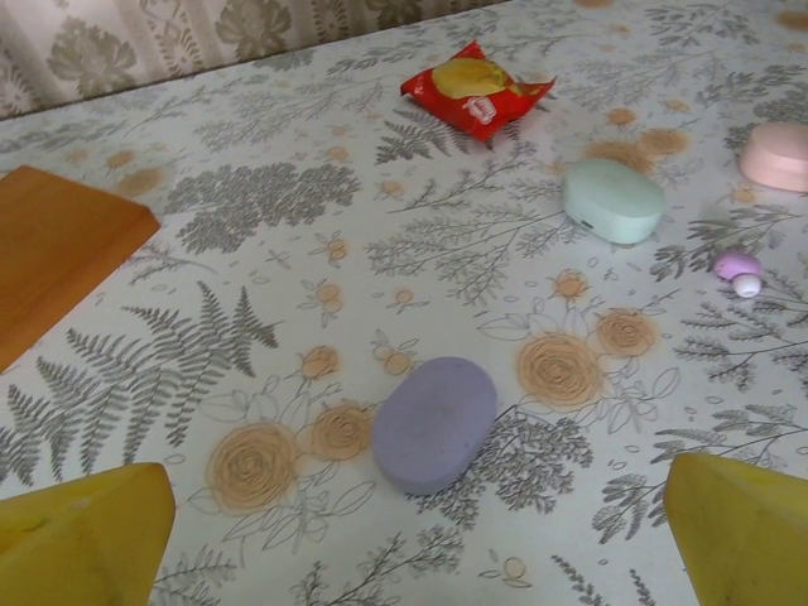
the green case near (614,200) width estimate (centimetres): 5.8
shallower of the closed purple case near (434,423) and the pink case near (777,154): closed purple case
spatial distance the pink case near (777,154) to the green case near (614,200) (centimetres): 11.1
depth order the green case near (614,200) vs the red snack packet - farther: red snack packet
